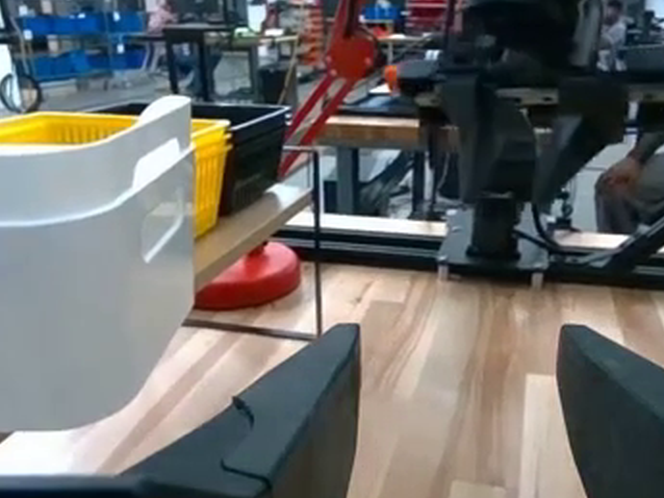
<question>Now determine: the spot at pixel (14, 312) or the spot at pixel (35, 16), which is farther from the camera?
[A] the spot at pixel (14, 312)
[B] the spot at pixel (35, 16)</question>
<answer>B</answer>
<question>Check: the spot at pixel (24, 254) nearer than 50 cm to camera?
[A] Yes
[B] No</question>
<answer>A</answer>
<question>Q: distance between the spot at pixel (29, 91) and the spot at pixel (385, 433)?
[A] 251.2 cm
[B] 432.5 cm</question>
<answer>B</answer>
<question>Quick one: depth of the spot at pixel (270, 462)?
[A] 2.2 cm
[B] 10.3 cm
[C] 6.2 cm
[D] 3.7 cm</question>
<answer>C</answer>
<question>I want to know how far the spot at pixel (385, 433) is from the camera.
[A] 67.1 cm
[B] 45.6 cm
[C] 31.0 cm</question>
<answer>B</answer>
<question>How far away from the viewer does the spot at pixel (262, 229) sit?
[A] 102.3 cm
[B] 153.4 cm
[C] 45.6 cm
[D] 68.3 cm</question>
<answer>C</answer>
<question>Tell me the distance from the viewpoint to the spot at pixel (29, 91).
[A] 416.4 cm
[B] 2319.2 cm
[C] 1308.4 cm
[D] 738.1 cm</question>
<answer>A</answer>
